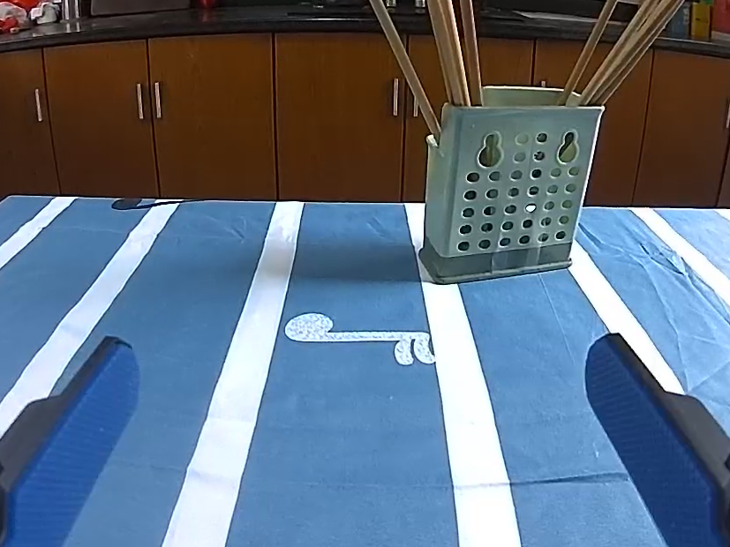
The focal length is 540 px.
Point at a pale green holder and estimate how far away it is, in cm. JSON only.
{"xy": [506, 164], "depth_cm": 39.3}
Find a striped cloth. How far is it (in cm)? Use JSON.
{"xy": [364, 514], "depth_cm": 22.1}
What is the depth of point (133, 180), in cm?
161.9
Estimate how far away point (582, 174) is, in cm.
41.7
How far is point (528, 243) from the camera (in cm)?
43.1
